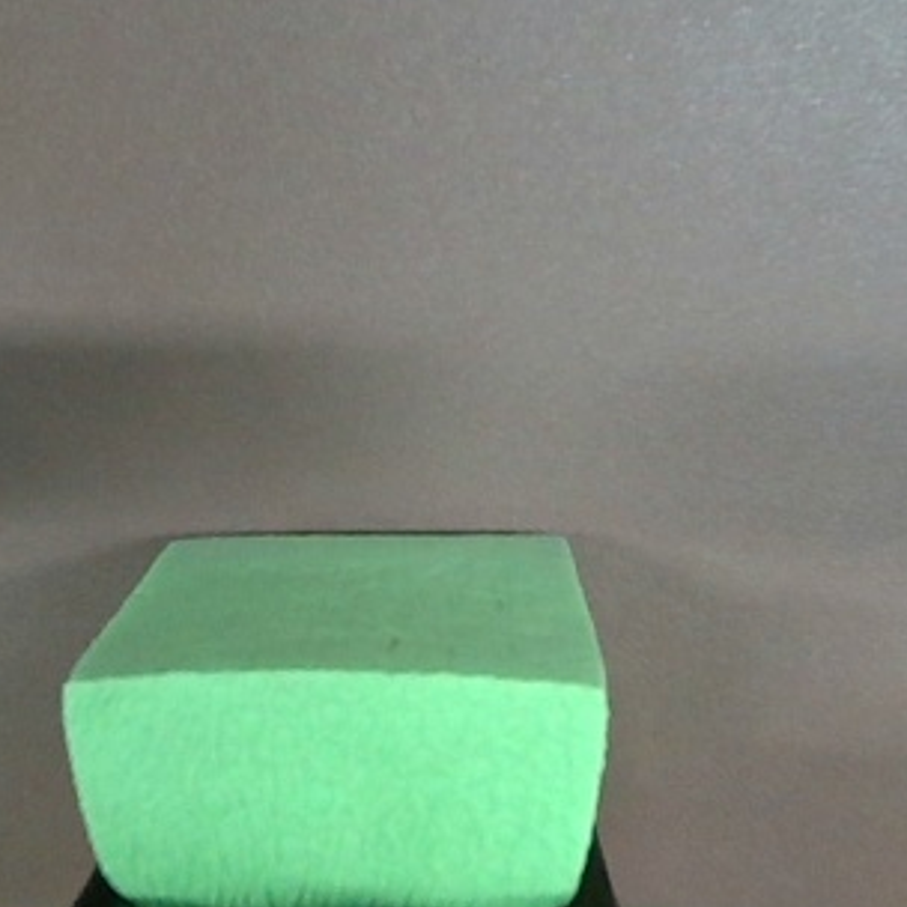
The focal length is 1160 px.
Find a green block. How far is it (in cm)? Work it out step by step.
Pixel: (332, 735)
Opposite edges: (95, 839), (590, 833)
Apparent size = sqrt((590 - 95)**2 + (839 - 833)**2) = 495 px
Real size ~ 5.3 cm
Distance = focal length * real size / apparent size = 1160 * 5.3 / 495 = 12.4 cm
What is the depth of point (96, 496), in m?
0.189
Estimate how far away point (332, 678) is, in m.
0.120
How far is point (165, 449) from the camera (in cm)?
18.7
